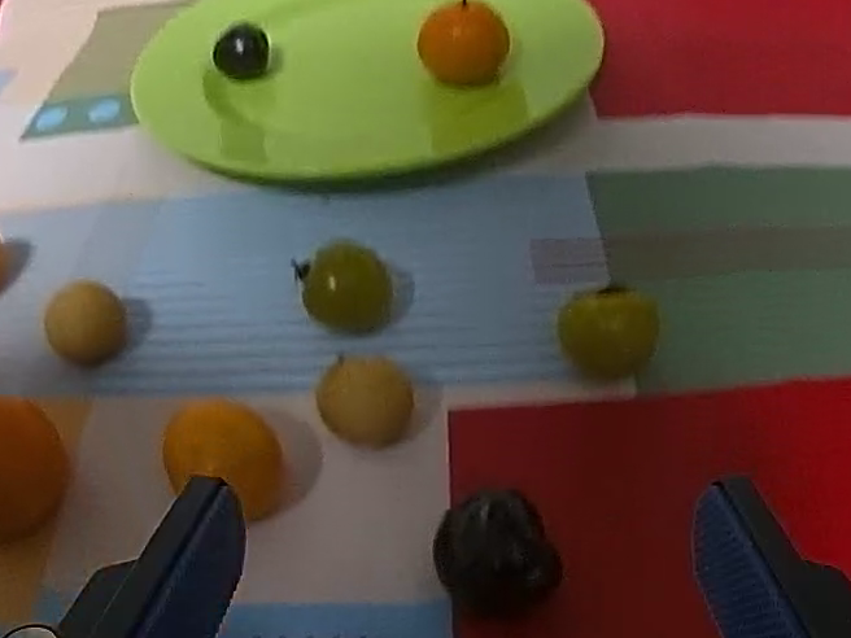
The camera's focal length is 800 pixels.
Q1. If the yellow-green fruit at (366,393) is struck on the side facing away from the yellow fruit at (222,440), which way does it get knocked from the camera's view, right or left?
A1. left

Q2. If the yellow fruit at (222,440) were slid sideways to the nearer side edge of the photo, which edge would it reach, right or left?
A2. left

